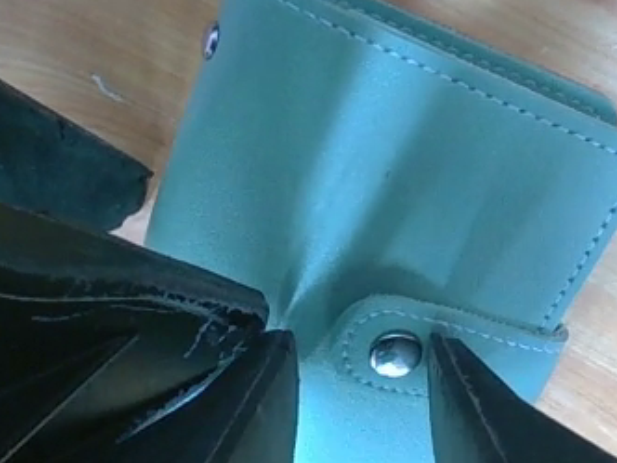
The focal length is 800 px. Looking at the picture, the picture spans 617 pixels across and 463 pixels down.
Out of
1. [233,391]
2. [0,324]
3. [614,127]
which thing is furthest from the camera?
[614,127]

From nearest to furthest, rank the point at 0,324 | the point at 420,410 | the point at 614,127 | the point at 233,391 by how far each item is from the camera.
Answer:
the point at 0,324 → the point at 233,391 → the point at 614,127 → the point at 420,410

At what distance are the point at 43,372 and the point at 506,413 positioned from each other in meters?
0.057

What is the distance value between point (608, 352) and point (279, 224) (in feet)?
0.240

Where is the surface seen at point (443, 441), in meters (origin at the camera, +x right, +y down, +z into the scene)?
(0.025, 0.038, 0.142)

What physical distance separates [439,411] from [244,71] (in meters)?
0.068

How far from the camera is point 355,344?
0.484ft

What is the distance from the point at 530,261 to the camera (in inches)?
5.52

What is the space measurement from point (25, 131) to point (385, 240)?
63 millimetres

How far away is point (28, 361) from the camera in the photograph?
0.096 metres

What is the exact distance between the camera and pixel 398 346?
147 millimetres

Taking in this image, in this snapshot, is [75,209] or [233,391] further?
[75,209]

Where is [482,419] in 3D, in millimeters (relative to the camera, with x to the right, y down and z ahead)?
(22, 24, 99)

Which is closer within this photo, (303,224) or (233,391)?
(233,391)

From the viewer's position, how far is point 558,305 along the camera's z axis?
0.471 feet

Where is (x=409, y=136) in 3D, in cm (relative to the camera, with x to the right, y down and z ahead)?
(1.7, -1.6, 13.3)

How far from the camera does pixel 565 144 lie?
0.431 ft

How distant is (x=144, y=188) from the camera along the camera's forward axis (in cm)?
16.2

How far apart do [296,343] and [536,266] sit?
4.7cm

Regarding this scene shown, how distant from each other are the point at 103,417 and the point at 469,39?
8.8cm

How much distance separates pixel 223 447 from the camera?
0.296ft

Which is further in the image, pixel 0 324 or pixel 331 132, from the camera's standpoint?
pixel 331 132

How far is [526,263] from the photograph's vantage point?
14.0cm
